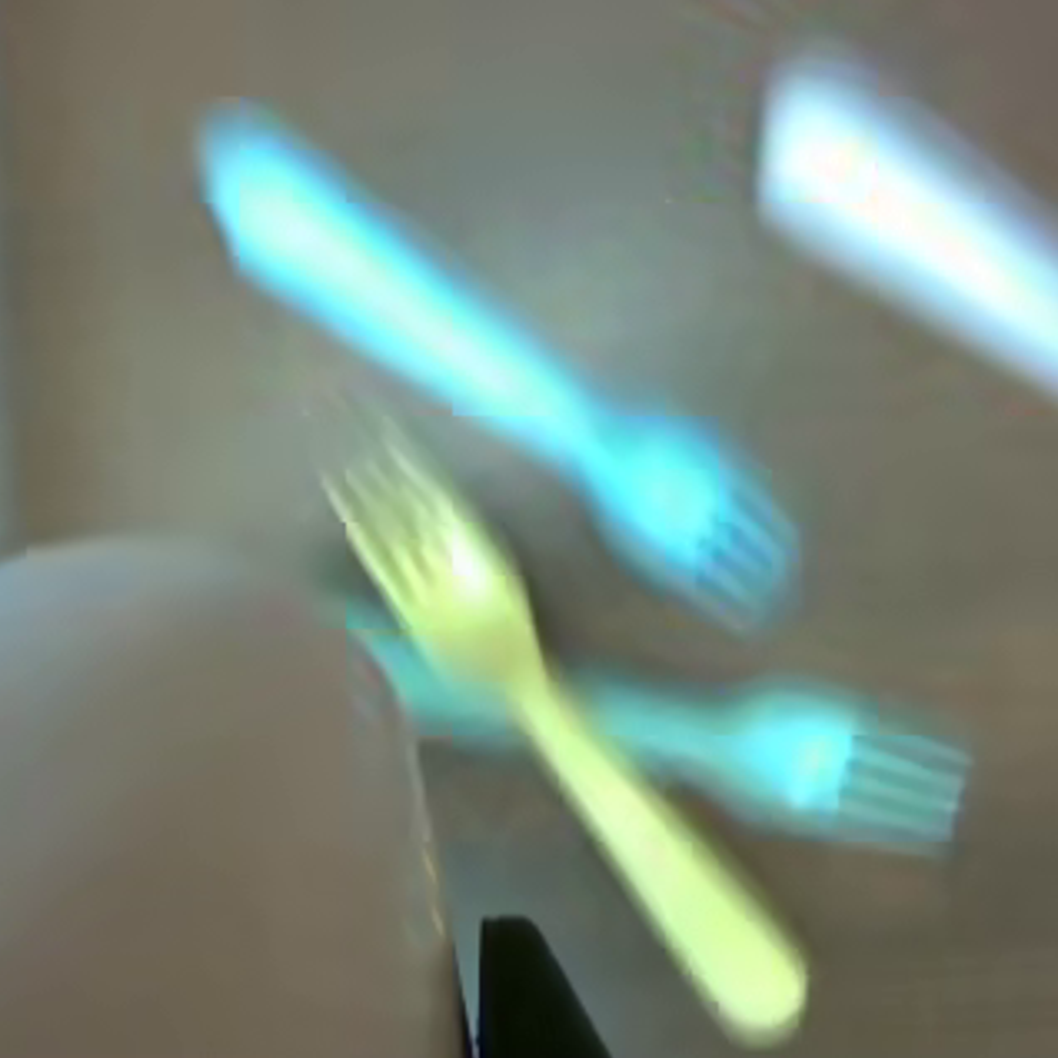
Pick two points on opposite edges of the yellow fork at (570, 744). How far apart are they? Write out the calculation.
True span ~ 16.9 cm
Opposite edges: (355, 456), (785, 1032)
Apparent span = sqrt((785 - 355)**2 + (1032 - 456)**2) = 719 px
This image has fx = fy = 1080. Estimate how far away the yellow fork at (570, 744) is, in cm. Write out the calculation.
Depth = focal length * true span / apparent span = 1080 * 16.9 / 719 = 25.4 cm
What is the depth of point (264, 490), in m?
0.26
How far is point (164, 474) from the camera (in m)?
0.26
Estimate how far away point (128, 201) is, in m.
0.26
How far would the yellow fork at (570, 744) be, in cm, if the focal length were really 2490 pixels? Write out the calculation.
Depth = focal length * true span / apparent span = 2490 * 16.9 / 719 = 58.5 cm
